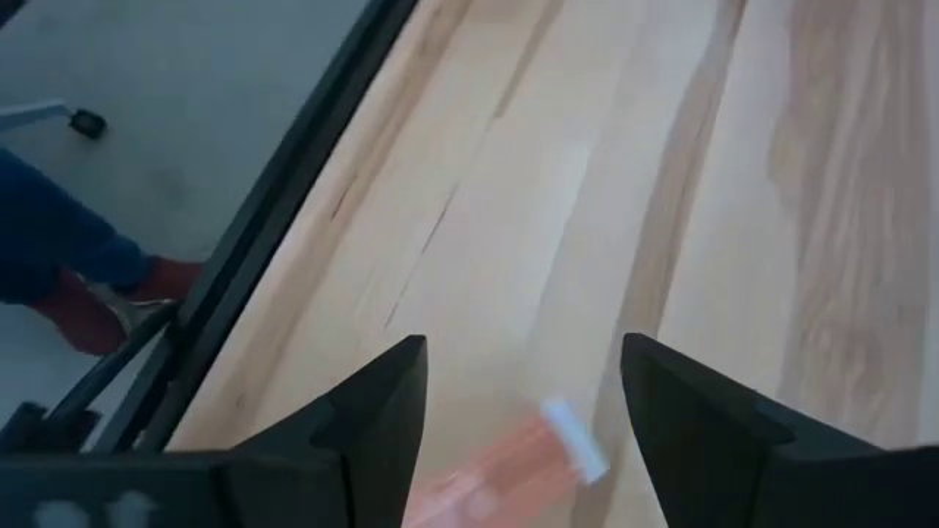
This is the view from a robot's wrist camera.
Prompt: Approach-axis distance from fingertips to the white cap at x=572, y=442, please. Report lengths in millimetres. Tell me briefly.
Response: 31 millimeters or so.

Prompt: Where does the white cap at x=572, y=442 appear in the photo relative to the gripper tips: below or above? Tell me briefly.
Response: In the photo, the white cap at x=572, y=442 is below the gripper tips.

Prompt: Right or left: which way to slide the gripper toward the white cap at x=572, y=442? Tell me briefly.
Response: Right, that's it.

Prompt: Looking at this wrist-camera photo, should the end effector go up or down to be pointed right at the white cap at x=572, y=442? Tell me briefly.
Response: Direction: down.

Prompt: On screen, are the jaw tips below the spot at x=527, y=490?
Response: No.

